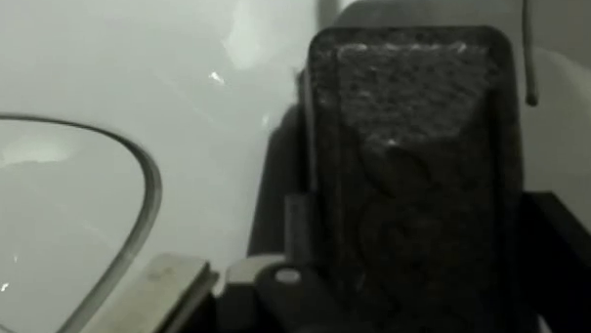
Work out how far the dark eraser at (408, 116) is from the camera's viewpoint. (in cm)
Around 16.3 centimetres.
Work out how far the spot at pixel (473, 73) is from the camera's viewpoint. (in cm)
Around 16.5 centimetres.
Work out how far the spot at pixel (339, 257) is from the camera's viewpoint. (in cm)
Around 15.7 centimetres.
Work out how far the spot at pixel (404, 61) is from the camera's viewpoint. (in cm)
Around 16.5 centimetres.
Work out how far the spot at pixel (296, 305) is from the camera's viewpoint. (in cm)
Around 11.4 centimetres.
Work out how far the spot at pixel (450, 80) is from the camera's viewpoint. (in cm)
Around 16.5 centimetres.
